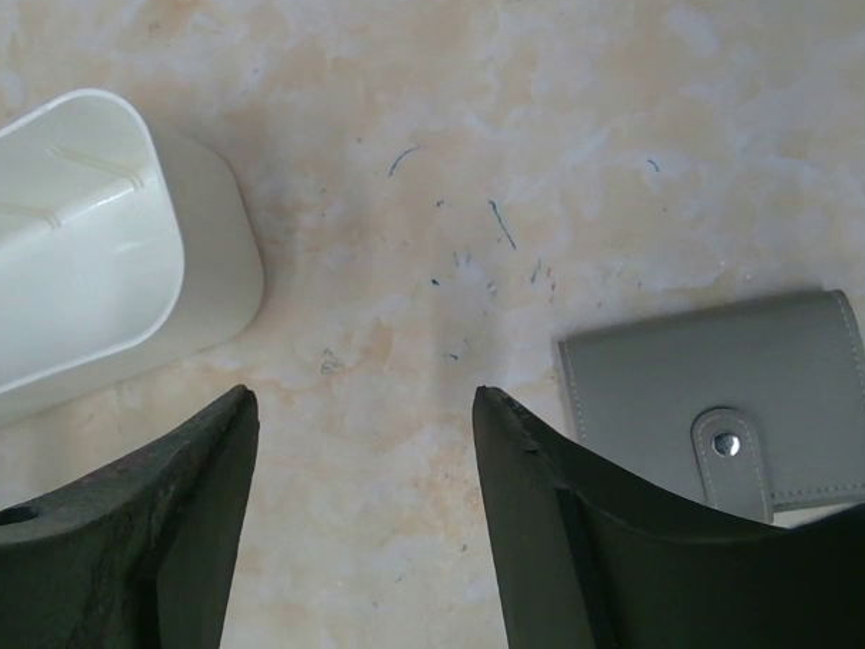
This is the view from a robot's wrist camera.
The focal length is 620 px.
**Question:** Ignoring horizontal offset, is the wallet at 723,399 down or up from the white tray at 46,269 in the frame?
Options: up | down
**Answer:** down

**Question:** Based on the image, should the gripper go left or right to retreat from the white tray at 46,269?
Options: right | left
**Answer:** right

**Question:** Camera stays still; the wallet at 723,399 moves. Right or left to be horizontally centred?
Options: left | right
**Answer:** left

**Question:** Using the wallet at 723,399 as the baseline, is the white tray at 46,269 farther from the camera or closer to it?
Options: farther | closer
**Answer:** farther

